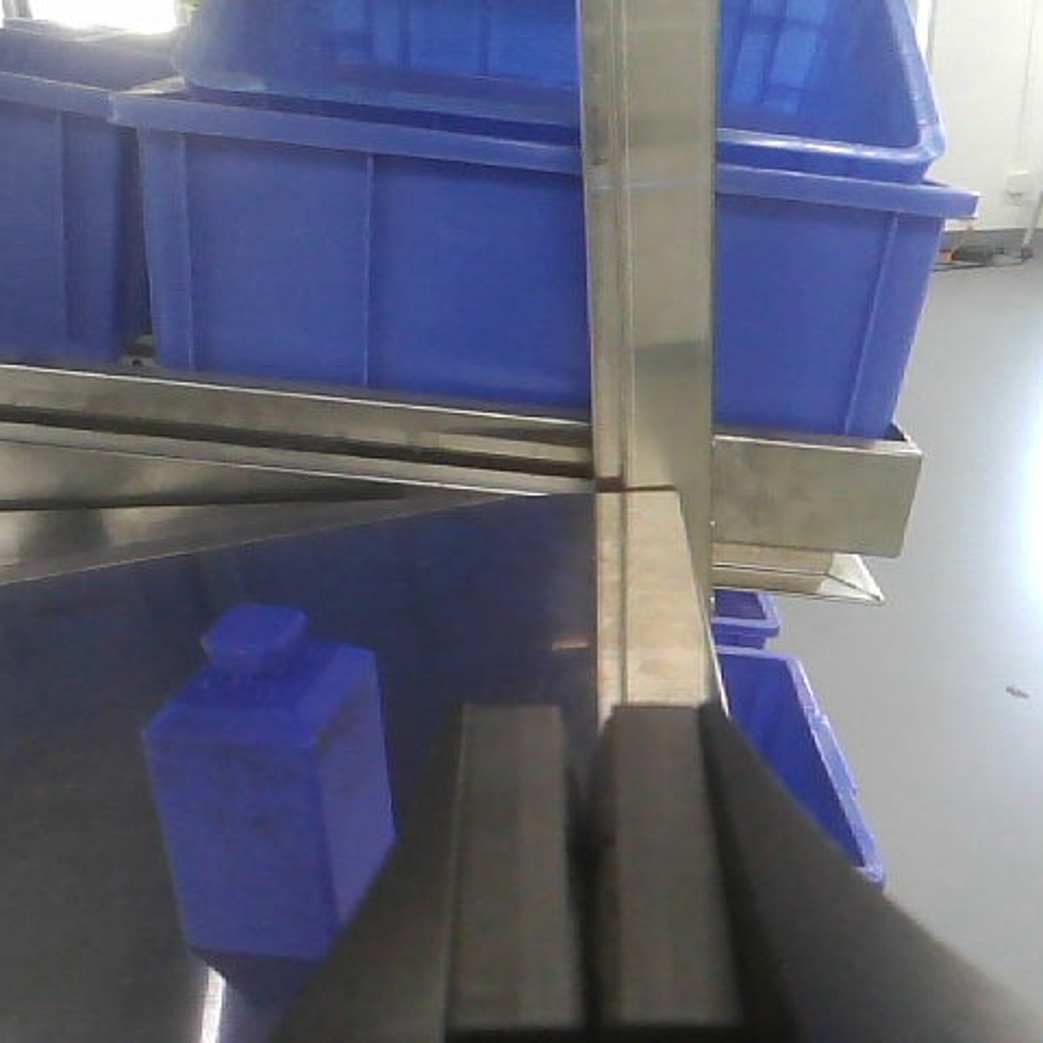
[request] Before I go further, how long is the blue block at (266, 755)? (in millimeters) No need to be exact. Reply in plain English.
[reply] The longest side of the blue block at (266, 755) is approximately 89 mm.
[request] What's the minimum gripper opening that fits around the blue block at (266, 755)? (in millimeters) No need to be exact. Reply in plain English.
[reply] A grasp on the blue block at (266, 755) requires a jaw opening of about 52 mm.
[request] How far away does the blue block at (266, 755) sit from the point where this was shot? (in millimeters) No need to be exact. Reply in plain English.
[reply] The depth at the blue block at (266, 755) is 256 mm.
